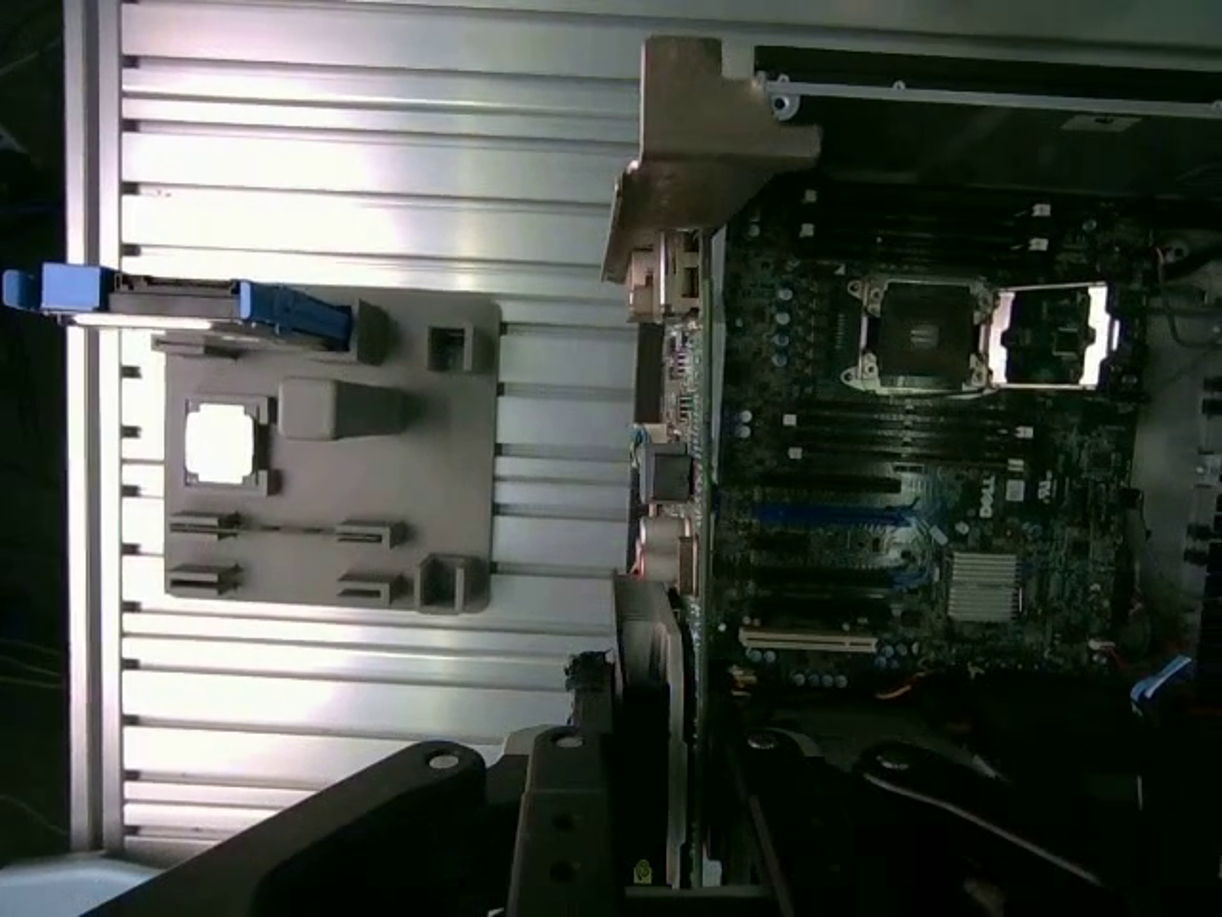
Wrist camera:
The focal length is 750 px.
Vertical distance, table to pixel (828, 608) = 1.6 centimeters
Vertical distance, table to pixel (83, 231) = 0.0 centimeters
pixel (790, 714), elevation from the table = 4.9 centimeters
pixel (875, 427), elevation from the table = 1.6 centimeters
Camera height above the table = 49.9 centimeters
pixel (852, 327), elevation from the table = 1.7 centimeters
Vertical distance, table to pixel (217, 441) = 2.2 centimeters
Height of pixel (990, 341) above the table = 2.2 centimeters
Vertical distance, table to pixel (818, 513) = 1.7 centimeters
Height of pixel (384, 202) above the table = 0.0 centimeters
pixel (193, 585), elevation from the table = 3.0 centimeters
